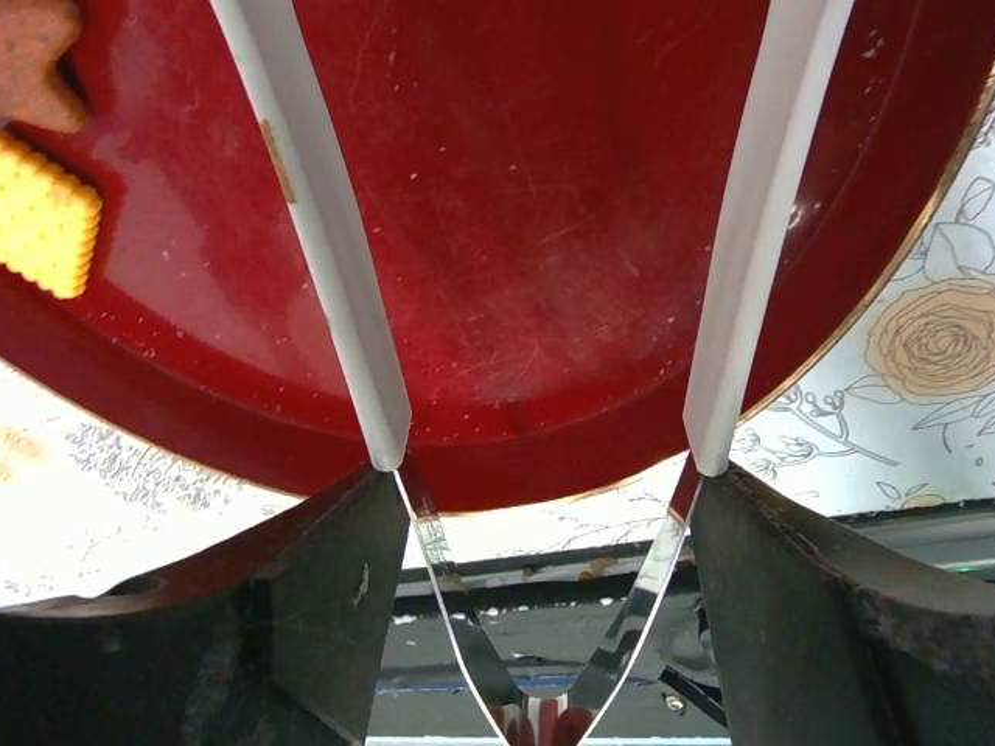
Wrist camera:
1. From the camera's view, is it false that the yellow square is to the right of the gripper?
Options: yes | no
yes
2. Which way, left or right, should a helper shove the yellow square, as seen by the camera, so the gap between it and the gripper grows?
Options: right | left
left
